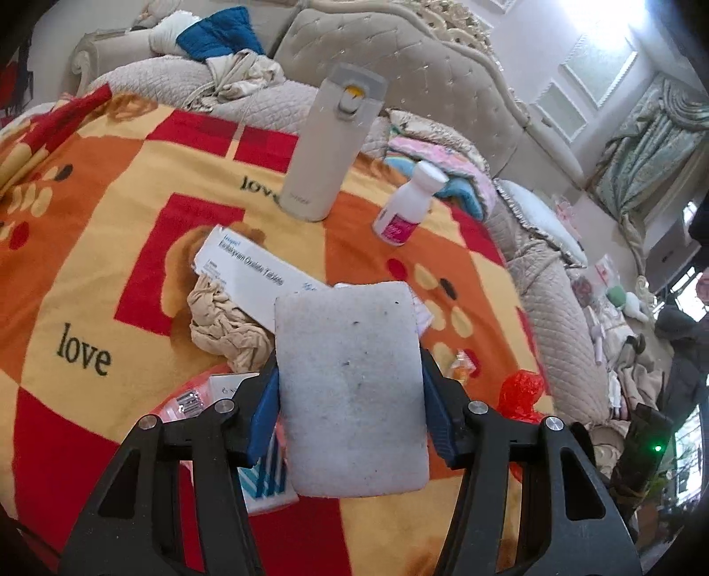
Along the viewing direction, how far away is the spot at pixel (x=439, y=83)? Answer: roughly 1045 millimetres
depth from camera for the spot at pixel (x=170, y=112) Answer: roughly 321 millimetres
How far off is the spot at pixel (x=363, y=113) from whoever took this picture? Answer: roughly 207 millimetres
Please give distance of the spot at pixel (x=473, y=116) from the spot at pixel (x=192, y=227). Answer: roughly 1526 millimetres
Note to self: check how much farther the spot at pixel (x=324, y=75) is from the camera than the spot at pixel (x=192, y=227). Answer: roughly 855 millimetres
